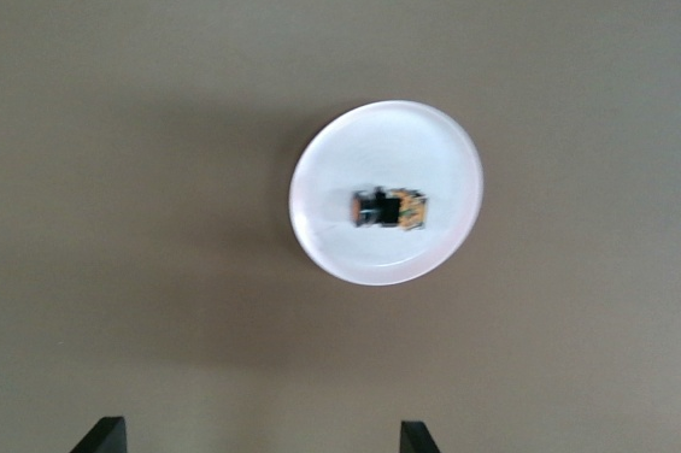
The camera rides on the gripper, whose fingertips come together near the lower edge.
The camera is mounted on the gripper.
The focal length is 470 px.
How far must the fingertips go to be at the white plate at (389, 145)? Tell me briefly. It's 341 mm.
